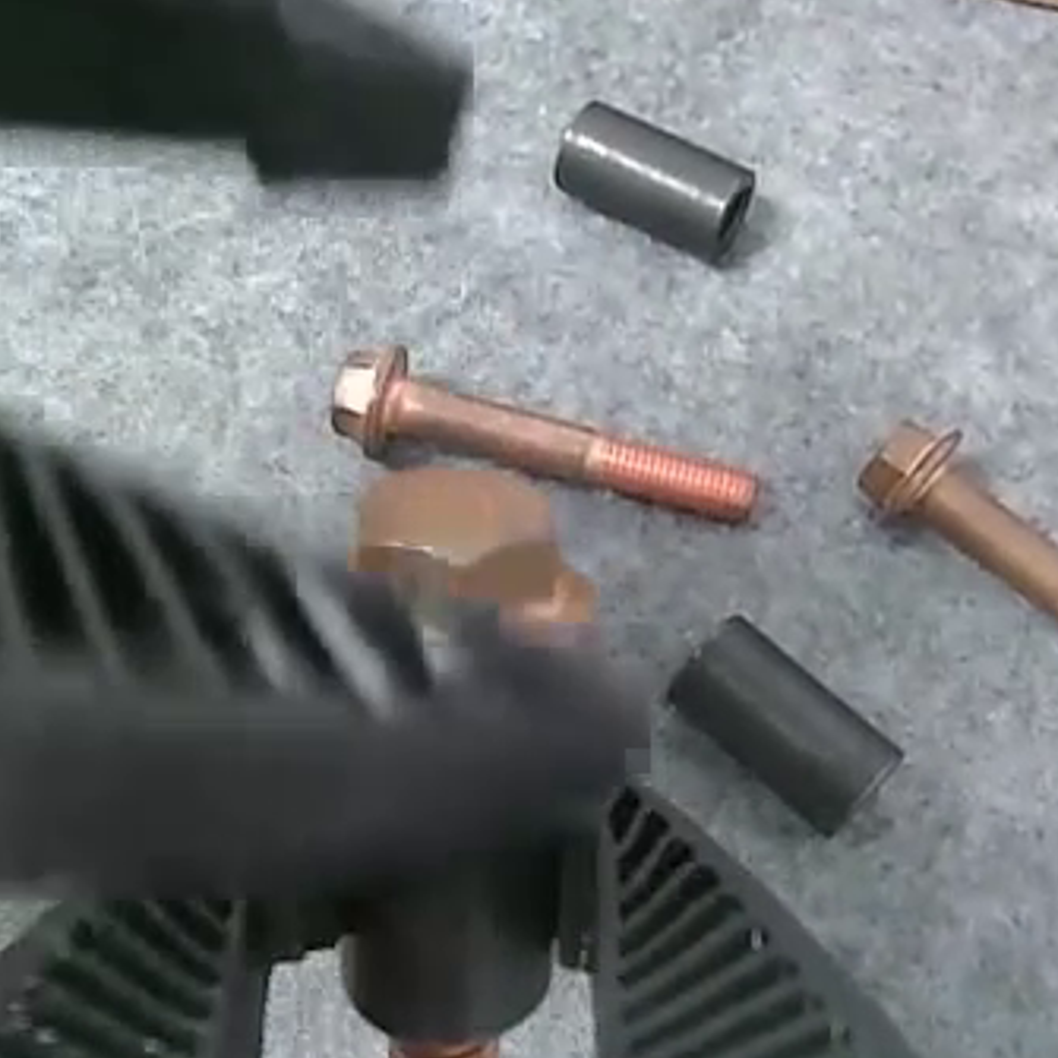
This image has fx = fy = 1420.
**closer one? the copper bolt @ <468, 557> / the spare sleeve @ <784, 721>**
It's the copper bolt.

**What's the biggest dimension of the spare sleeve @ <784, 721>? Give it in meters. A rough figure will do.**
I'd say 0.03 m.

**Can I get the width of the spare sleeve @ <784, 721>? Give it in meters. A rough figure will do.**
That'd be about 0.02 m.

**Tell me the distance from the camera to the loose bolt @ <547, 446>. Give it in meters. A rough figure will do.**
0.24 m.

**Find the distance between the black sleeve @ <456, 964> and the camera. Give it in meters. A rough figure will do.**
It's about 0.12 m away.

